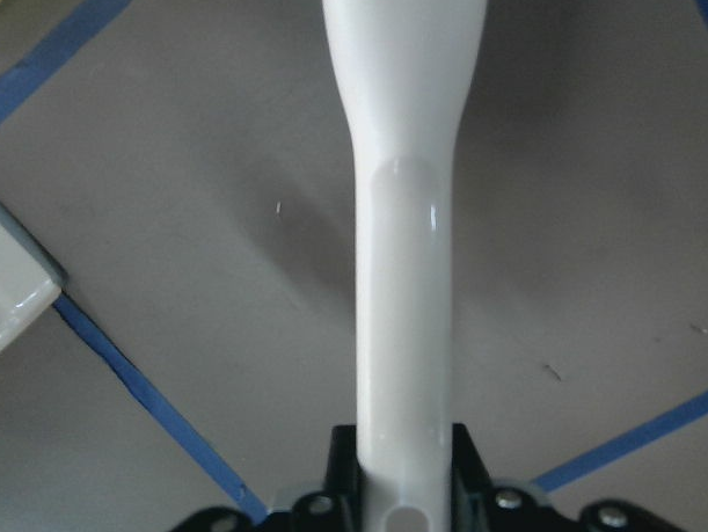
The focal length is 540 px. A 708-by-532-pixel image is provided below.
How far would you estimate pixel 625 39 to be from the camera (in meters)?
0.166

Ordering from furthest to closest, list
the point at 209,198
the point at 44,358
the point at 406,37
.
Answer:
the point at 44,358
the point at 209,198
the point at 406,37

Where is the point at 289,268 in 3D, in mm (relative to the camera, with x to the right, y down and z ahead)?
(-24, 1, 200)

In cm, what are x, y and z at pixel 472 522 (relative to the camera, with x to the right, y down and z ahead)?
(2.7, 5.8, 12.1)

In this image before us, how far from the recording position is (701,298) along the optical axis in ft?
0.636

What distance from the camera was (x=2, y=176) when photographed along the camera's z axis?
19.3cm

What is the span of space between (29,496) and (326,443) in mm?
141

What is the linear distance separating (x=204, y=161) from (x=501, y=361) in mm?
133

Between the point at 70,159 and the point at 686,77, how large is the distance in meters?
0.209

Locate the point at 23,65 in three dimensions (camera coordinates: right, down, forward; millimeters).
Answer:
(-110, -67, 179)

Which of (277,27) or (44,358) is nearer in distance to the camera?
(277,27)

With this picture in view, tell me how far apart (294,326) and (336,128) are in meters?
0.077

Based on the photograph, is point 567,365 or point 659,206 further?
point 567,365

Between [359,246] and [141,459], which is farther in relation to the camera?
[141,459]

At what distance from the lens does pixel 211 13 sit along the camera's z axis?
170 millimetres

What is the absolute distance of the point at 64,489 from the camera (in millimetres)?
244

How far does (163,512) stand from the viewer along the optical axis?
0.246m

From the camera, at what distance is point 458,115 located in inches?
4.98

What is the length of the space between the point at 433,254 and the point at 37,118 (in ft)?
0.488

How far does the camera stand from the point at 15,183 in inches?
7.61

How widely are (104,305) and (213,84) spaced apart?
0.316 feet

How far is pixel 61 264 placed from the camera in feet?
0.670

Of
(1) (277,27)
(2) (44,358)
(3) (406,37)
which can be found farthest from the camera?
(2) (44,358)
